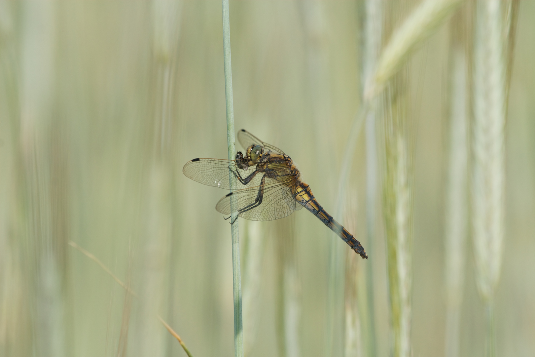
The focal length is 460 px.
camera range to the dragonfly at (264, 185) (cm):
13.8
